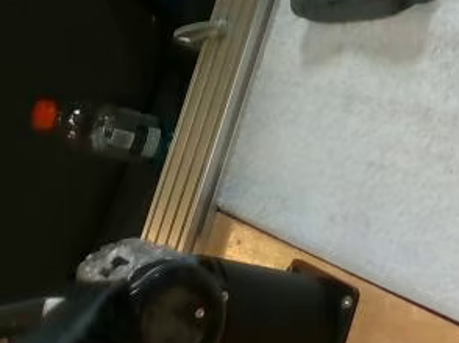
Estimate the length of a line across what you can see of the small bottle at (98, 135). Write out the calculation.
Physical size ≈ 6.8 cm
Endpoints: (95, 153), (104, 105)
Size in the image = sqrt((104 - 95)^2 + (153 - 105)^2) = 49 px
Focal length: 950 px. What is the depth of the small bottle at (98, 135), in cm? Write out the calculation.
Depth = focal length * physical size / size in the image = 950 * 6.8 / 49 = 131.8 cm
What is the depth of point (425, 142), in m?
0.575
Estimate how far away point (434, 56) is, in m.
0.589
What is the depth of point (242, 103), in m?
0.766
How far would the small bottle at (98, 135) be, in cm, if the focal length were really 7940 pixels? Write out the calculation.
Depth = focal length * physical size / size in the image = 7940 * 6.8 / 49 = 1101.9 cm
